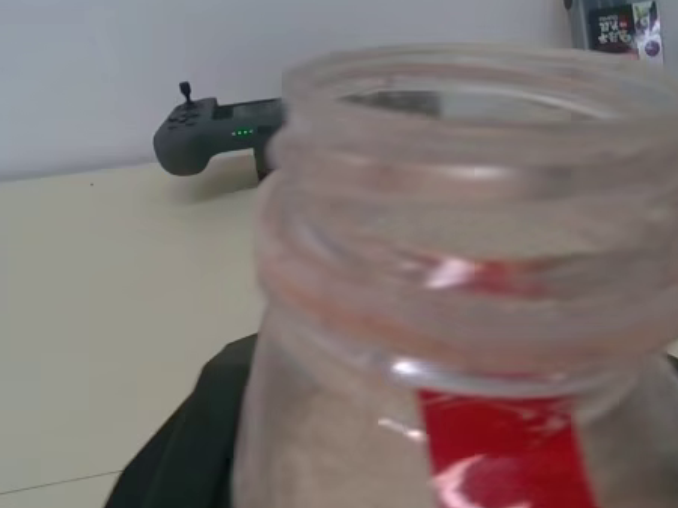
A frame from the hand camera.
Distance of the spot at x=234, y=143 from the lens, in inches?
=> 18.4 inches
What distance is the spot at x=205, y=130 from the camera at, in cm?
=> 46.3 centimetres
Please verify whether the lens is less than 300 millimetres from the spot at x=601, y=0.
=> no
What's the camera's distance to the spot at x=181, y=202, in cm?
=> 48.1 centimetres
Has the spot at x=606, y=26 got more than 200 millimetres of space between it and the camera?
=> yes
